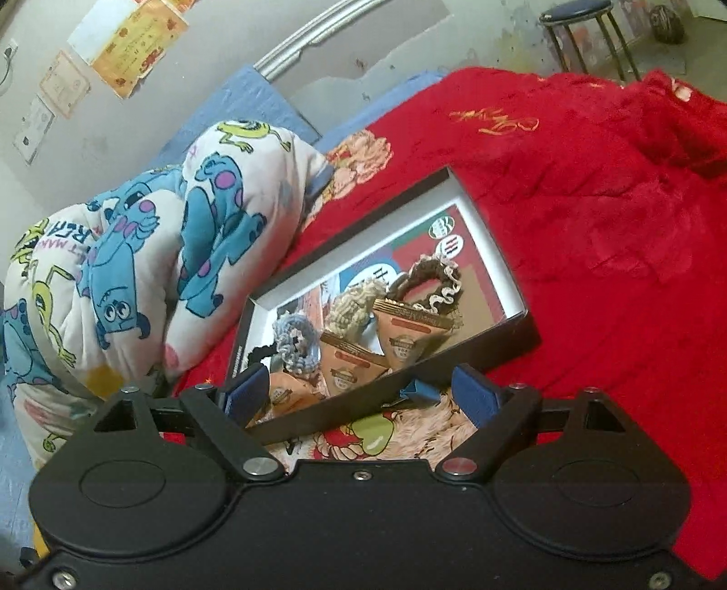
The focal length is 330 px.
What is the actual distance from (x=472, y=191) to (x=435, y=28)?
1.072 m

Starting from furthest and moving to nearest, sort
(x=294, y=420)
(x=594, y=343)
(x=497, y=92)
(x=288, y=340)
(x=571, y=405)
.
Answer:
(x=497, y=92)
(x=288, y=340)
(x=294, y=420)
(x=594, y=343)
(x=571, y=405)

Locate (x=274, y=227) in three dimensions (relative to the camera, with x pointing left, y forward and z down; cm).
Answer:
(13.9, 52.3, -9.3)

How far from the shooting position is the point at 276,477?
53mm

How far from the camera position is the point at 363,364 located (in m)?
0.266

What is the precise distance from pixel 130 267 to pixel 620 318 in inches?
24.95

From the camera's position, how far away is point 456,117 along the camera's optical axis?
0.485 m

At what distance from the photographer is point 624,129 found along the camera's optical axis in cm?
22.8

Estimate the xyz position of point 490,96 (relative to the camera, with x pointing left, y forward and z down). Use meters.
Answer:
(-0.217, 0.478, -0.319)

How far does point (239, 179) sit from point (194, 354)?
0.988 feet

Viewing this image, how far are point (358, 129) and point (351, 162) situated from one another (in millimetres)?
242

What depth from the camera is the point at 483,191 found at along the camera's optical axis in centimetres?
33.8

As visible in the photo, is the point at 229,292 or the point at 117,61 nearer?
the point at 229,292

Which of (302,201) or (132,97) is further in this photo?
(132,97)

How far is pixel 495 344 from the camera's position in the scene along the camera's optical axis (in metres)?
0.200

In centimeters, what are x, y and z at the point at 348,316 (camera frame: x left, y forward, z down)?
(1.1, 28.2, 2.5)

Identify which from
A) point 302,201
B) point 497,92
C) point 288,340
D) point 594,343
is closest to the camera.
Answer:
point 594,343

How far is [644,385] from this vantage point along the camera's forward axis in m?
0.132

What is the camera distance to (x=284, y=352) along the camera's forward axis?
28.7 cm

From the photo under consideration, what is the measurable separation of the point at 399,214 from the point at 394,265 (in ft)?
0.215

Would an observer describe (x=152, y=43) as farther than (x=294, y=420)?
Yes

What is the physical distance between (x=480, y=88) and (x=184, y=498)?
67.8cm

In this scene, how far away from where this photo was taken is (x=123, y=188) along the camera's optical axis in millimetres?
636
